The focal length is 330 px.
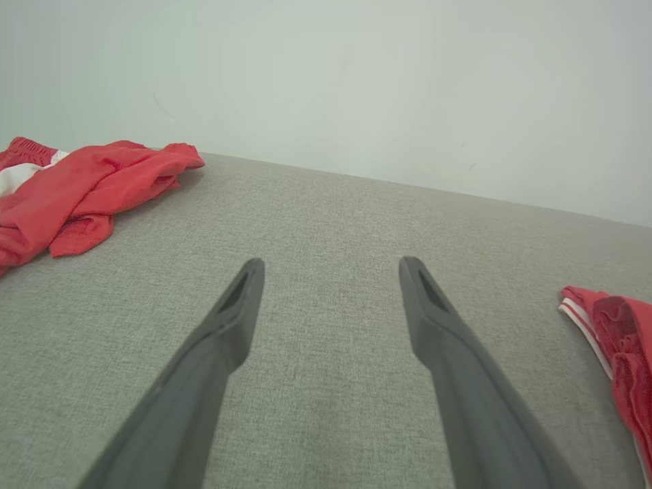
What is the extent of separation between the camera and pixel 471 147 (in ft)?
1.955

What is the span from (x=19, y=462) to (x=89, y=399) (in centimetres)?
3.7

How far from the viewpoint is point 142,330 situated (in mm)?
197

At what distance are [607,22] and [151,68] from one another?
73.0 cm

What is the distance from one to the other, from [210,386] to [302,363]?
12.8 cm

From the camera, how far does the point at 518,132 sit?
1.898 ft

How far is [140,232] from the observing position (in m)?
0.272

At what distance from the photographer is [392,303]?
0.776 feet

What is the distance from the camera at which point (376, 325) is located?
219 millimetres

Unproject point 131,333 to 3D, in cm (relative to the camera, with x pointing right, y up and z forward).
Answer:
(-11.8, -5.4, 19.5)

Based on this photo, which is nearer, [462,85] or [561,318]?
[561,318]

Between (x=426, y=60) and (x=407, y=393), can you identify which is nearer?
(x=407, y=393)

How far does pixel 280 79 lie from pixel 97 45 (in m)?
0.307

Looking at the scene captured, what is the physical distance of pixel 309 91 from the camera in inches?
22.08

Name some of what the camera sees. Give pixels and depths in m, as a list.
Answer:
- crumpled garment (28, 210): 0.245 m

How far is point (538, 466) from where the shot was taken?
0.049 metres

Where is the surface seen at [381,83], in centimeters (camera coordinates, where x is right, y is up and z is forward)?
(9.2, 26.8, 55.1)

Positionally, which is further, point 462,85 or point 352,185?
point 462,85
